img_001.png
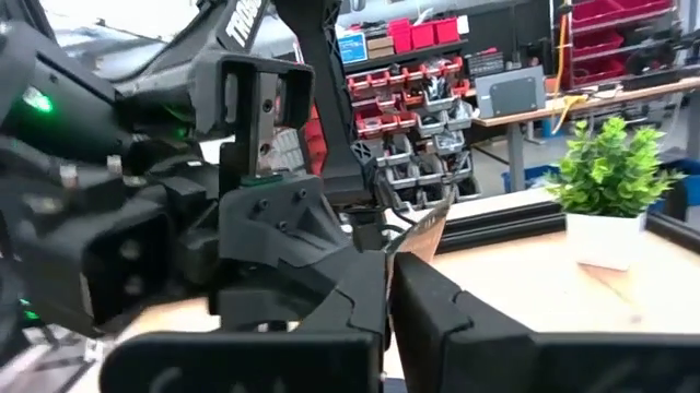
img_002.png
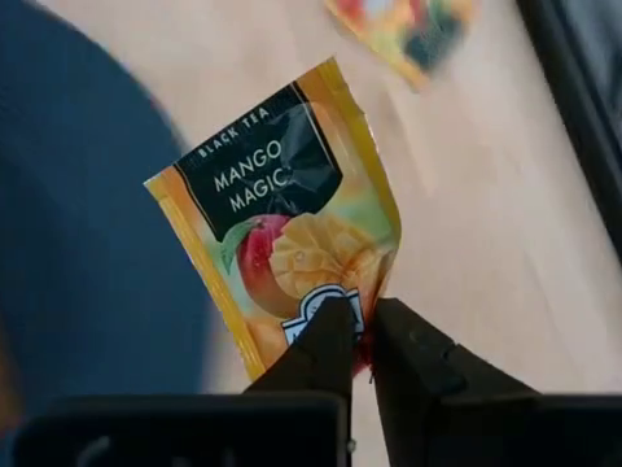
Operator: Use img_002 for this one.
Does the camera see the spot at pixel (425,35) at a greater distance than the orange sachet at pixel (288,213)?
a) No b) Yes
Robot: b) Yes
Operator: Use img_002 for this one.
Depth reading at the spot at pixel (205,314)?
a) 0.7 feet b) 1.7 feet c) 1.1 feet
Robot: a) 0.7 feet
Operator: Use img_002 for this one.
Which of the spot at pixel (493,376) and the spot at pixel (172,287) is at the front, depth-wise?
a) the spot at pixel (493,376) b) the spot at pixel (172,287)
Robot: a) the spot at pixel (493,376)
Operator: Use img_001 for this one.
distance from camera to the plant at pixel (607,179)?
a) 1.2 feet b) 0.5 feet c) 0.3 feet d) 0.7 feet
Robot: a) 1.2 feet
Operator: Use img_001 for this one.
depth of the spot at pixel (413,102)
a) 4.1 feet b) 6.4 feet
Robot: b) 6.4 feet
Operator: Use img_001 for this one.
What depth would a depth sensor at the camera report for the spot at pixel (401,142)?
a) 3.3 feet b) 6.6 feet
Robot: b) 6.6 feet
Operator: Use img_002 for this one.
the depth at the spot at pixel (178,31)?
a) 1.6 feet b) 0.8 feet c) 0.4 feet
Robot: b) 0.8 feet
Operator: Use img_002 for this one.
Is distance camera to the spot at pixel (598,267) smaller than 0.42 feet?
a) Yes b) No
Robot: b) No
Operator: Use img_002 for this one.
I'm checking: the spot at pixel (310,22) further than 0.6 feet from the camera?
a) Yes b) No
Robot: a) Yes
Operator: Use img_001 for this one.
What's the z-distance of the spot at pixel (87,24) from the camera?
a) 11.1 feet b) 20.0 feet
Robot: a) 11.1 feet
